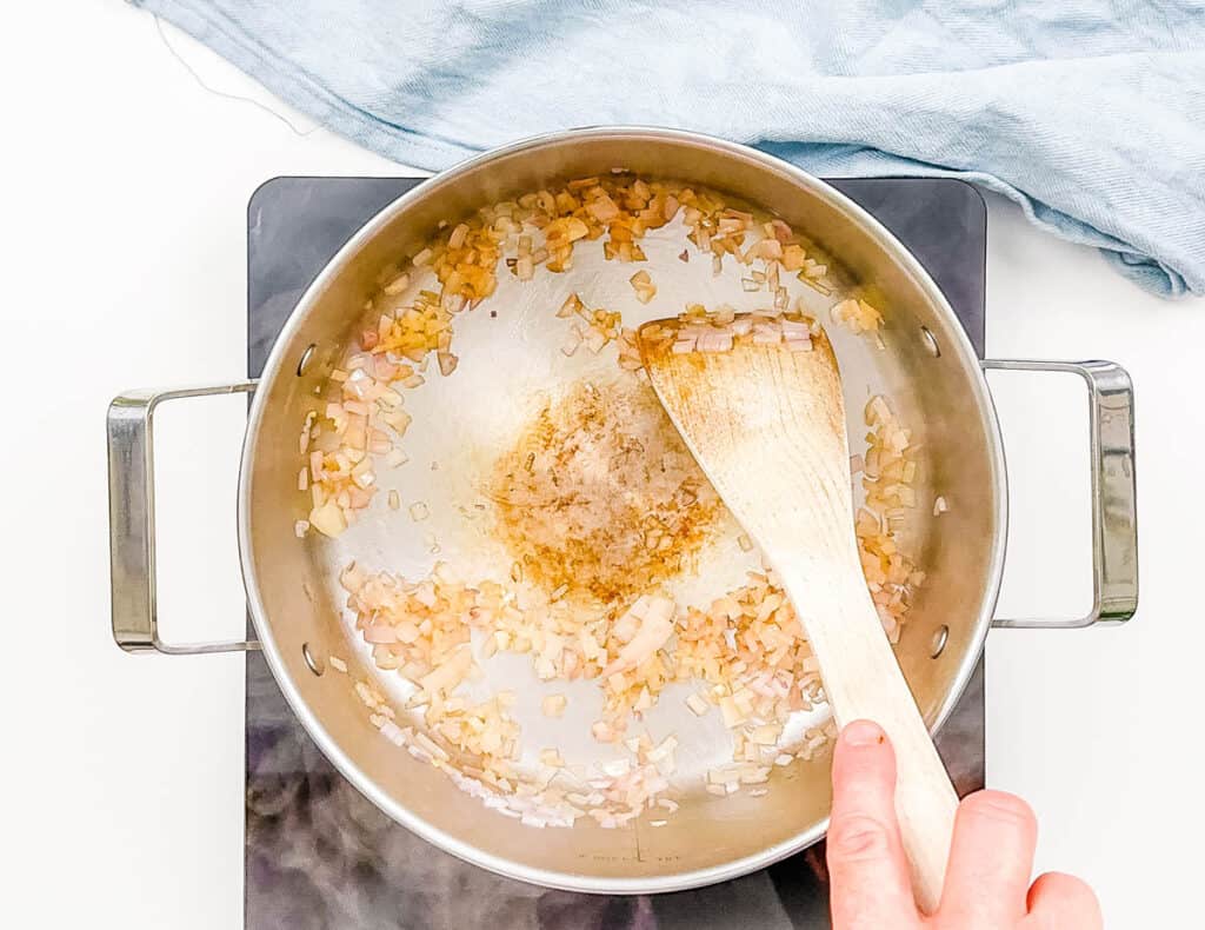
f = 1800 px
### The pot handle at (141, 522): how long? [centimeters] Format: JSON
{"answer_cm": 8.7}

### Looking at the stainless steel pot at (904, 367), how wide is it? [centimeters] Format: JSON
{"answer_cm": 27.4}

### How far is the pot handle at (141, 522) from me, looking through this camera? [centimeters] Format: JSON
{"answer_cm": 60.0}

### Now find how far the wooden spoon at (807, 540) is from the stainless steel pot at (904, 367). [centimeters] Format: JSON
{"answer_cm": 10.2}

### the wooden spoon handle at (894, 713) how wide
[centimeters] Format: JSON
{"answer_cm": 2.6}

